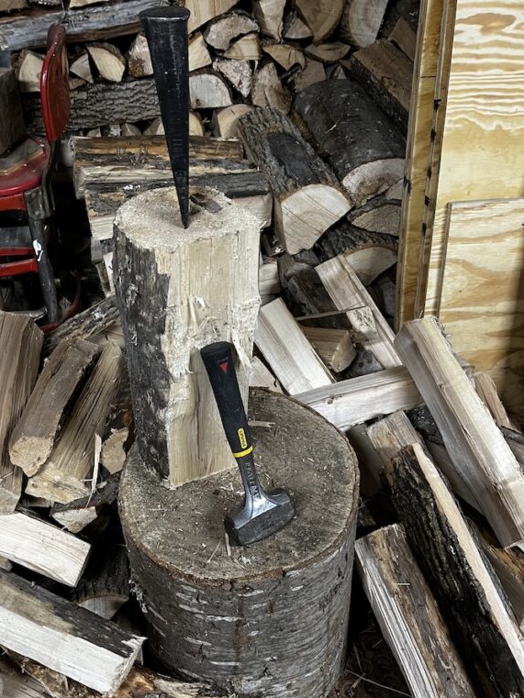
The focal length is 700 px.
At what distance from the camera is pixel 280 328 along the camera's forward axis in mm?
2236

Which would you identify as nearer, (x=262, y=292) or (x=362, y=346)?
(x=362, y=346)

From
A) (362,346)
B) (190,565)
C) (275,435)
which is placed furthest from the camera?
(362,346)

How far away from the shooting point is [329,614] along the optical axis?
5.56ft

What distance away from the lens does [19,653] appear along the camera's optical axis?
167cm

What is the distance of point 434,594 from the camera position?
73.3 inches

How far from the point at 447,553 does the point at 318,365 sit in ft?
2.23

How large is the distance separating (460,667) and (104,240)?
5.64 ft

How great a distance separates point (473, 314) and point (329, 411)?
0.69 m

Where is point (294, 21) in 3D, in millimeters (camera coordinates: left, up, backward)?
(-148, 1514, -3177)

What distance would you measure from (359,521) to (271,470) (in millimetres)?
474

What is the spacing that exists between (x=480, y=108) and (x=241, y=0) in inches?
63.0

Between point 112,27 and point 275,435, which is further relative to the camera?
point 112,27

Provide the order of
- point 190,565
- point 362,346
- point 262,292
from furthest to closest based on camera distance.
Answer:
point 262,292
point 362,346
point 190,565

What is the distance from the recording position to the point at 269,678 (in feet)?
5.65

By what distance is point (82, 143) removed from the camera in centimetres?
286

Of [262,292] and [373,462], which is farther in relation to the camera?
[262,292]

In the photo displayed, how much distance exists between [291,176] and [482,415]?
48.6 inches

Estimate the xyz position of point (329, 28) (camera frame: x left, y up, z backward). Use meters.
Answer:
(-0.32, 1.50, -3.22)

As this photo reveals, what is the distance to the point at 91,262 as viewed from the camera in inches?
136

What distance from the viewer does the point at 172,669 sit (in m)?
1.77

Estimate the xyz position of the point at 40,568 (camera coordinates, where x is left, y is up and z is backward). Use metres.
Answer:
(0.56, -0.56, -1.78)

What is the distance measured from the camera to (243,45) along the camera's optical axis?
316 cm
